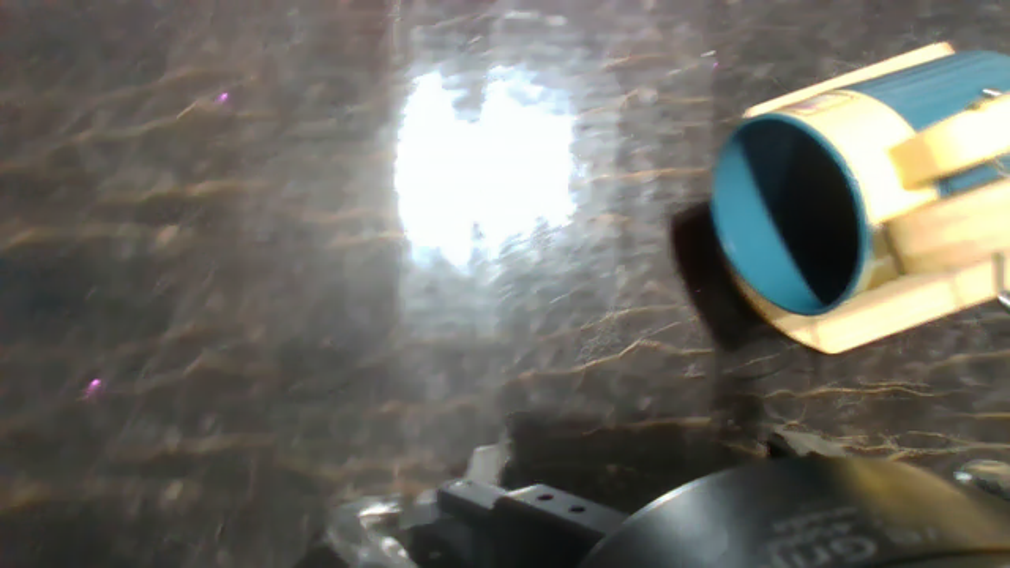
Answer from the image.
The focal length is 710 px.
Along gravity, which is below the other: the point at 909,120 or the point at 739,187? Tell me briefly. It's the point at 739,187.
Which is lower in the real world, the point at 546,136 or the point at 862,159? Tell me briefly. The point at 546,136 is lower.
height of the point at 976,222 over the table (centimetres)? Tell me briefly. It's 21.0 cm up.
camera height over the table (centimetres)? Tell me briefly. The camera is at 42.1 cm.
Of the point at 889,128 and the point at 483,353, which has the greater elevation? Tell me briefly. It's the point at 889,128.
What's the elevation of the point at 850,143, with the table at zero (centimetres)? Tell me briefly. It's 17.8 cm up.
